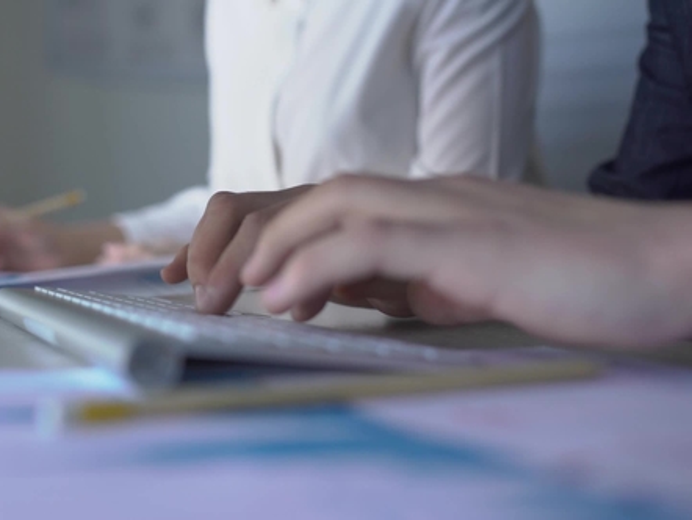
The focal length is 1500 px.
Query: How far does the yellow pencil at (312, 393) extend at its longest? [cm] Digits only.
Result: 20.6
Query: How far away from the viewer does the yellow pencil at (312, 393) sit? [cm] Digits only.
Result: 55.2
